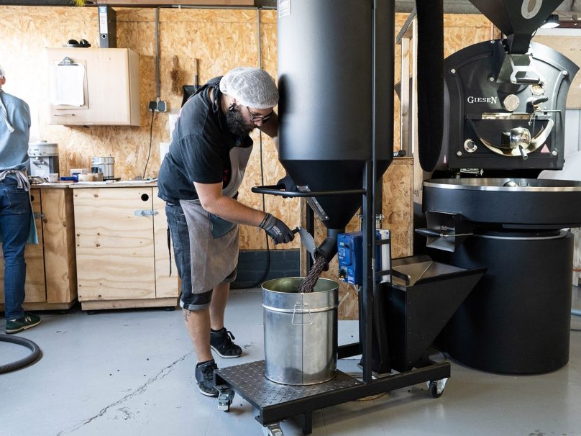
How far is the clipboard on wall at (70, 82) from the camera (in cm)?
398.8
